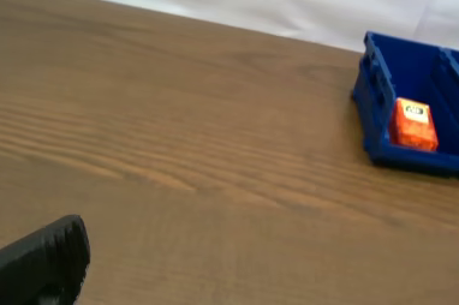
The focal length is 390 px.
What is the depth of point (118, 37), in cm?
51.5
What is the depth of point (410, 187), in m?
0.373
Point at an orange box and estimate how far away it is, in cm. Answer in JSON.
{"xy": [411, 127], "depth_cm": 37.9}
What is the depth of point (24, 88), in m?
0.392
